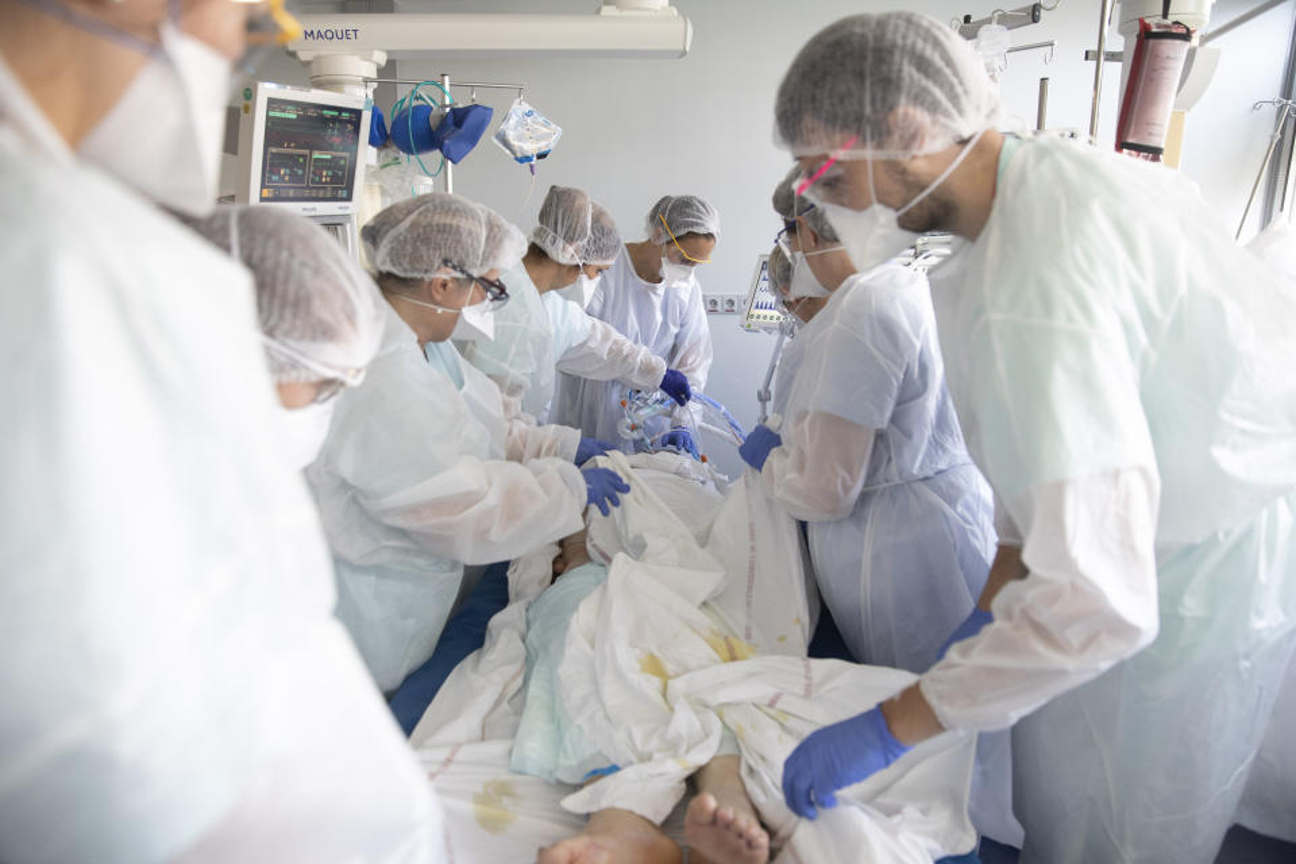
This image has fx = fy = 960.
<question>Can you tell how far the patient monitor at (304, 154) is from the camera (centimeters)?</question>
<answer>206.5 centimeters</answer>
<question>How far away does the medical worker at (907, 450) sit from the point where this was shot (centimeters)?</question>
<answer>162.0 centimeters</answer>
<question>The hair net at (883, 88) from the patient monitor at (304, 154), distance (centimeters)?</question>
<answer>139.0 centimeters</answer>
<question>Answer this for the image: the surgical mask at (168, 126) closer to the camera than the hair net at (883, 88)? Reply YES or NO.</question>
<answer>YES</answer>
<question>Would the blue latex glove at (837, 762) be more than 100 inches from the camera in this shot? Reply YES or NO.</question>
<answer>NO</answer>
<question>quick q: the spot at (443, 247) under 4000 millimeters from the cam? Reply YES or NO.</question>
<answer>YES</answer>
